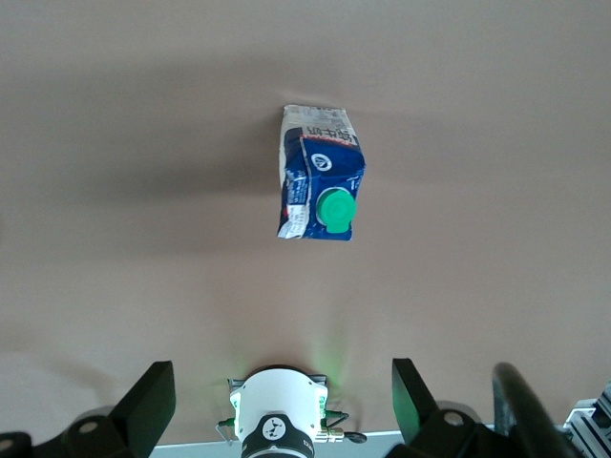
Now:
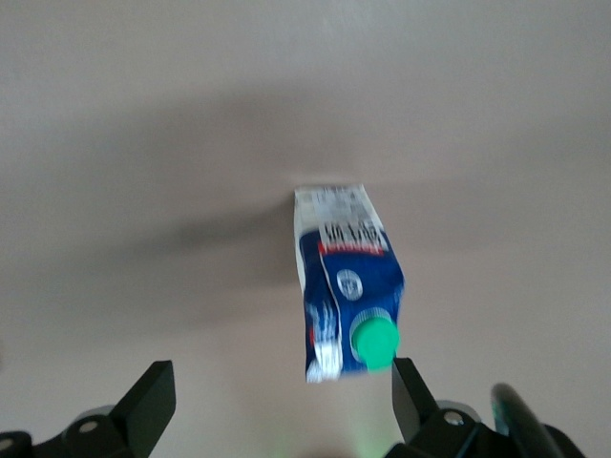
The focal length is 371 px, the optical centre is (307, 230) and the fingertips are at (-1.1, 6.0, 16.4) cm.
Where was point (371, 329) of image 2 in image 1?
[334, 197]
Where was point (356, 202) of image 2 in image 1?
[336, 118]
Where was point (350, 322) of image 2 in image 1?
[318, 192]
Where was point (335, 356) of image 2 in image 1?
[303, 216]
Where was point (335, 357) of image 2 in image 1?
[303, 217]
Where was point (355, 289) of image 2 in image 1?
[325, 165]
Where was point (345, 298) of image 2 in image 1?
[316, 168]
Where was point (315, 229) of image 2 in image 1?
[299, 127]
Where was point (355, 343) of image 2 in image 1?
[320, 206]
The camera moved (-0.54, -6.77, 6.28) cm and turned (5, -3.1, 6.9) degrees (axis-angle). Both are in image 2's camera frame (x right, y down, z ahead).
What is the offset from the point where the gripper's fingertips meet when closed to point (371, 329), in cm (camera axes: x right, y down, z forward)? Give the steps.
In image 1: (334, 197)
Lens distortion: small
With the camera's turn undone = (334, 197) rotated by (-5, 3.1, -6.9) degrees = (352, 225)
Shift in y = 225 − 329 = -104 px
Pixels from centre = 225 − 230 = -5 px
Depth = (focal length × move down − pixels from centre × move ahead) ÷ shift = (371 × (-6.77) − (-5) × 6.28) ÷ (-104) = (-2511.67 − (-31.4)) ÷ (-104) = -2480.27 ÷ (-104) = 23.8 cm
Right of the camera = (x − centre x) × depth ÷ focal length = (371 − 307) × 23.8 ÷ 371 = 4.1 cm
Down from the camera = (y − centre y) × depth ÷ focal length = (329 − 230) × 23.8 ÷ 371 = 6.4 cm
From the fingertips = (right, down, depth) − fingertips = (4.1, 6.4, 23.8) − (-1.1, 6.0, 16.4) = (5.2, 0.4, 7.4) cm
Is that point where the fingertips would close? no
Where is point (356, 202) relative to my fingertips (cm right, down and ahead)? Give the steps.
In image 1: (336, 118)
Lens distortion: small
With the camera's turn undone = (336, 118) rotated by (-5, 3.1, -6.9) degrees = (344, 148)
Shift in y = 148 − 202 = -54 px
Pixels from centre = 148 − 230 = -82 px
Depth = (focal length × move down − pixels from centre × move ahead) ÷ shift = (371 × (-6.77) − (-82) × 6.28) ÷ (-54) = (-2511.67 − (-514.96)) ÷ (-54) = -1996.71 ÷ (-54) = 37.0 cm
Right of the camera = (x − centre x) × depth ÷ focal length = (356 − 307) × 37.0 ÷ 371 = 4.9 cm
Down from the camera = (y − centre y) × depth ÷ focal length = (202 − 230) × 37.0 ÷ 371 = -2.8 cm
From the fingertips = (right, down, depth) − fingertips = (4.9, -2.8, 37.0) − (-1.1, 6.0, 16.4) = (6.0, -8.8, 20.6) cm
Is that point where the fingertips would close? no
